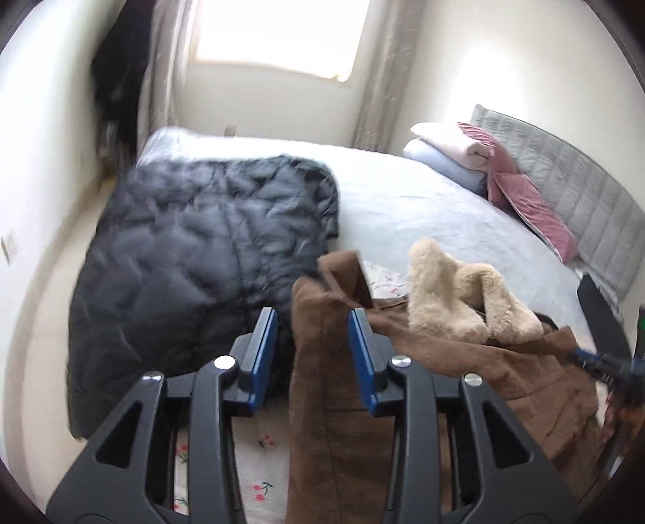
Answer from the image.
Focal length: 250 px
Please tell me whether the brown coat at pixel (331,404) or point (402,379) is farther from the camera.
Measured from the camera, the farther of the brown coat at pixel (331,404) and point (402,379) is the brown coat at pixel (331,404).
At what distance from the camera does point (365,236) appear?
The camera sees point (365,236) at a depth of 46.1 cm.
In terms of distance from the camera, does point (135,319) exceed point (338,114)? Return a boolean.
false
Which is nearer to the camera, would you say: point (227,317) or point (271,53)?
Of point (271,53) and point (227,317), the one nearer the lens is point (227,317).
Depth to point (475,78), please.
Seen from the camera, point (475,78) lies at a depth of 134.1 cm.
Q: distance between the brown coat at pixel (331,404) and point (402,379)?
The brown coat at pixel (331,404) and point (402,379) sit about 6.3 cm from each other.
